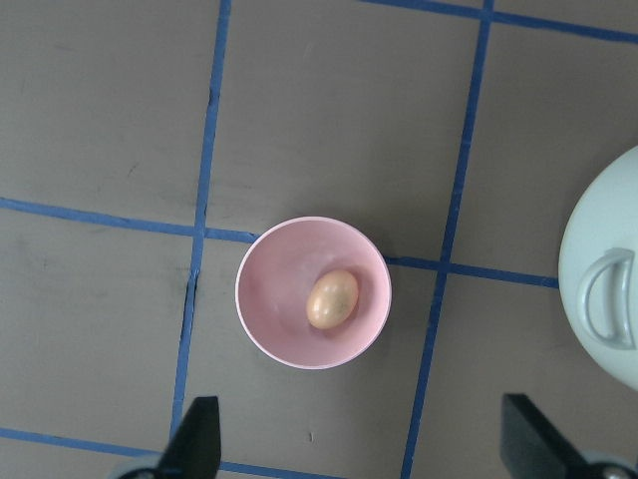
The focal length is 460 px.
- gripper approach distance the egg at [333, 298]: 25 cm.
